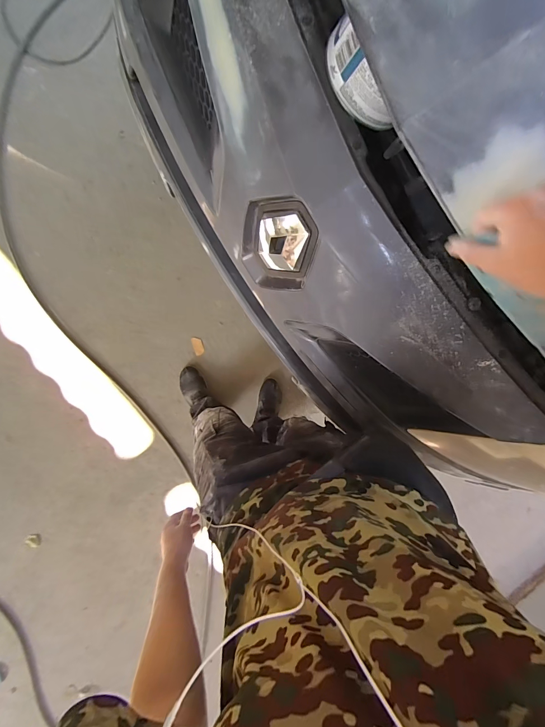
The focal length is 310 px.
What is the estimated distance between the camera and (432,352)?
485mm

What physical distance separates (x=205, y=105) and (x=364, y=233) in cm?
36.2

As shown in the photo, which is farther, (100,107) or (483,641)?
(100,107)

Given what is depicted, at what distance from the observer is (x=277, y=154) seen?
44.1 cm

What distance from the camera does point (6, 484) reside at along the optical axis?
1.214 metres

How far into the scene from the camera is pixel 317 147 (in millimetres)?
412

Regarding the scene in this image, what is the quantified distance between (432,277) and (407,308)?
5.2cm

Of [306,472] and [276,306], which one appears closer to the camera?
[306,472]

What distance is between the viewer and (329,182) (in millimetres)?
421

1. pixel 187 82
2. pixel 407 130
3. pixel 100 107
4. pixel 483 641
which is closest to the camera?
pixel 483 641

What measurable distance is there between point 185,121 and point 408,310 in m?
0.502

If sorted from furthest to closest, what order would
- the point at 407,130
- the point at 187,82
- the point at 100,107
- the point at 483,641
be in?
1. the point at 100,107
2. the point at 187,82
3. the point at 407,130
4. the point at 483,641

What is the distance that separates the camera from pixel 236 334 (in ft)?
4.202

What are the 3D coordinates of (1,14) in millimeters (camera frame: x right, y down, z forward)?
(-952, -1225, 1104)

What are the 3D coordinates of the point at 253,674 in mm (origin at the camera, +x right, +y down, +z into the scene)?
(-14, 239, 242)

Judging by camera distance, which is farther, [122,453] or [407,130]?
[122,453]

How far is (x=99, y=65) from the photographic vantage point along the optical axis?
1.076 meters

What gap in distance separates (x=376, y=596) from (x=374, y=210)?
1.392ft

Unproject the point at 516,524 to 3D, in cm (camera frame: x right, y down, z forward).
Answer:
(119.5, 78.7, 153.8)

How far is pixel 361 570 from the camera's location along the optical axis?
0.289 m

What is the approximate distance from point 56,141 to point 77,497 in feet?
4.385

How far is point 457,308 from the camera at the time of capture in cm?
44.9

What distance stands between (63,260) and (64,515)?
0.980 meters
